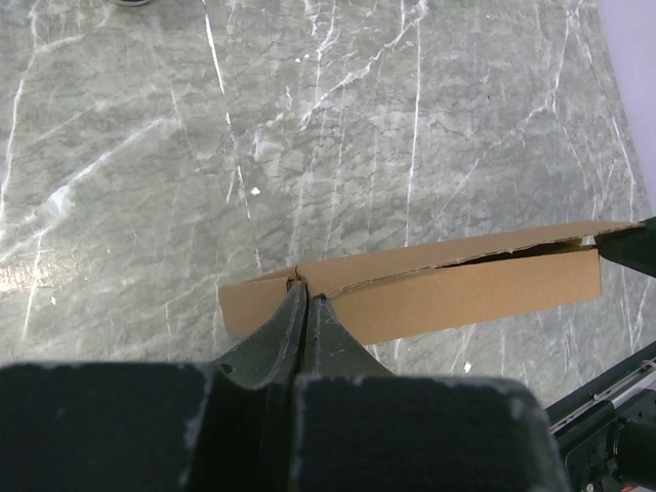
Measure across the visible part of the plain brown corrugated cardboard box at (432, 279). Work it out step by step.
Actual size ≈ 4.0 cm
Edges: (427, 245), (440, 329)
Size in pixels = √((440 − 427)² + (329 − 245)²) = 85 px
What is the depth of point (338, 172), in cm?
33.1
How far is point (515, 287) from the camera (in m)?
0.189
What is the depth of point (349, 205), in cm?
33.0
